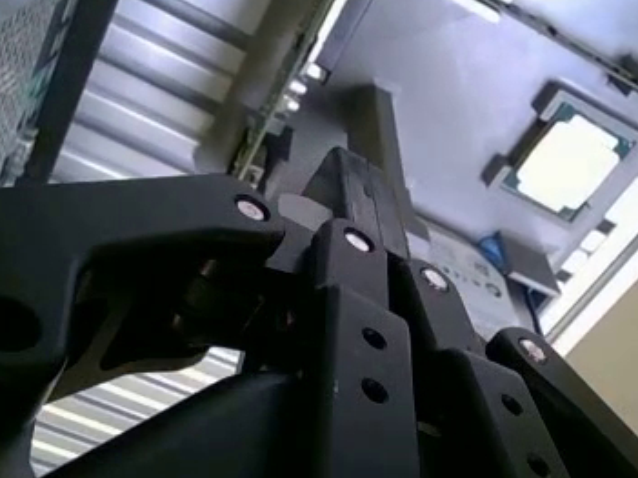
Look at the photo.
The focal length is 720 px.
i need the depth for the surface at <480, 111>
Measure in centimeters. 36.6 centimeters
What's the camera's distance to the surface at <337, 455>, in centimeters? 6.9 centimeters
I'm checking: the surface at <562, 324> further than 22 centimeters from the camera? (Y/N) Y
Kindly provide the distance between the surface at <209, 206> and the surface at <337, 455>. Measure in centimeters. 5.2 centimeters
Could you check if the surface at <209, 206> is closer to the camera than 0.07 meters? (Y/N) N
